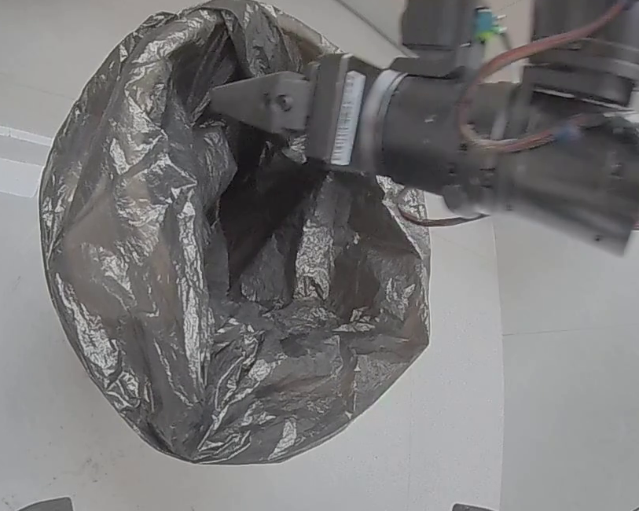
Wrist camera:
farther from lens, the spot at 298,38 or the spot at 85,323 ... the spot at 298,38
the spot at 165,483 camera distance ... 35.9 cm
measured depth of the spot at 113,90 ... 17.0 cm
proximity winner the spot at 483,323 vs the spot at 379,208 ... the spot at 379,208
